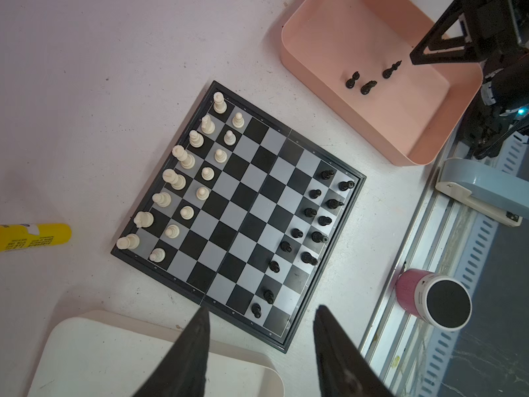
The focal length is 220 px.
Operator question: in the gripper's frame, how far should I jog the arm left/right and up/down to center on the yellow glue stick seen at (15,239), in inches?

The gripper should go 9.2 in left and 1.7 in down.

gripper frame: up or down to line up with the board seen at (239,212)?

To aim directly at the board seen at (239,212), the end effector must shift, in its own frame, down.

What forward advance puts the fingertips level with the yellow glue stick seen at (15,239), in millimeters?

Close to 115 mm.

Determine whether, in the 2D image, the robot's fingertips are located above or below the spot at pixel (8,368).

The robot's fingertips appear above the spot at pixel (8,368) in the 2D image.

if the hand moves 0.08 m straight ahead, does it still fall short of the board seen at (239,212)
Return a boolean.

true

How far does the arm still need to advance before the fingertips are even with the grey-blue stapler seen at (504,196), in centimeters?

I'd say 19.7 cm.

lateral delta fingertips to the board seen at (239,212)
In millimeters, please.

It comes to 24 mm left.

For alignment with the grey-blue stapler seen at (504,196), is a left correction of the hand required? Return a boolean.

false

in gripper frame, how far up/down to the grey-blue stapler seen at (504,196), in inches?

Move the gripper 1.8 in down.

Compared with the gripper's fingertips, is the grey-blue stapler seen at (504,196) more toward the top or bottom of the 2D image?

The grey-blue stapler seen at (504,196) is nearer the top of the 2D image than the gripper's fingertips.

